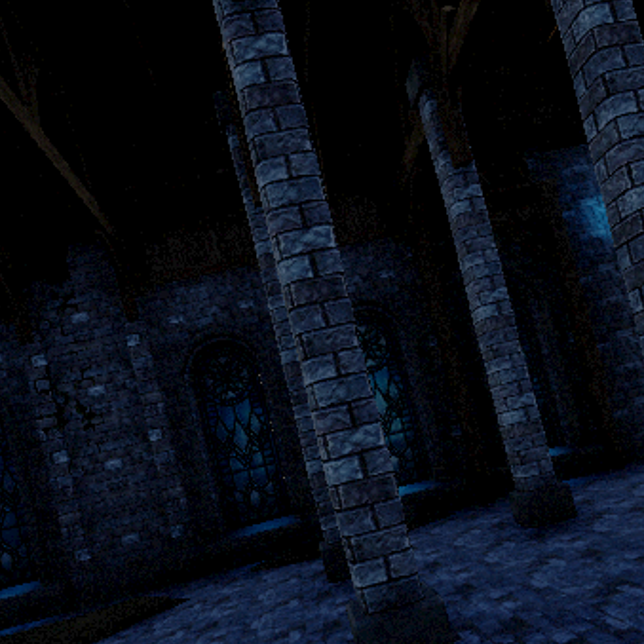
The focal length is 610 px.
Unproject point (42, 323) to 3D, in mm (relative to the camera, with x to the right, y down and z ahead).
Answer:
(-5494, 137, 12482)

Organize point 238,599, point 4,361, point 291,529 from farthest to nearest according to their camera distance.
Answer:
1. point 4,361
2. point 291,529
3. point 238,599

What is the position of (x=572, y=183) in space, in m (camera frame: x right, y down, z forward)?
(5.56, -2.96, 13.78)

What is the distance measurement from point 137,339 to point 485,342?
6.96m

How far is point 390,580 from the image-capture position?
4.41m

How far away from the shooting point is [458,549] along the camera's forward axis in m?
8.18

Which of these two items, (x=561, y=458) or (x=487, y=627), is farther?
(x=561, y=458)

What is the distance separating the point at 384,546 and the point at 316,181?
2944 mm

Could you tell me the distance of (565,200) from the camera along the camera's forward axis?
44.9 feet

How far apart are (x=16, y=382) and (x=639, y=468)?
12.4m

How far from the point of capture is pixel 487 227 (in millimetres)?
9429

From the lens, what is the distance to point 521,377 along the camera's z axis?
8.91m

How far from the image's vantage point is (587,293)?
13.2 m

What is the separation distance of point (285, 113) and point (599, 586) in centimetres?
496

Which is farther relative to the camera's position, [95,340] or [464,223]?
[95,340]

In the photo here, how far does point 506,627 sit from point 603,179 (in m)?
4.07

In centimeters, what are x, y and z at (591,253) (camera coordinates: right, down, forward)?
(594, -142, 1344)

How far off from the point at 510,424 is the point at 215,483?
6.29 metres

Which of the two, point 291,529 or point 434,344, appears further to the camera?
point 434,344

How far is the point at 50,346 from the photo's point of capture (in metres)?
12.4

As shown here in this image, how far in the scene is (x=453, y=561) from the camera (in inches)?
298

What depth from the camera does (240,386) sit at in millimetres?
12788

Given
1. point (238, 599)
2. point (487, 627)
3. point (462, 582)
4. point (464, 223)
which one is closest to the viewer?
point (487, 627)
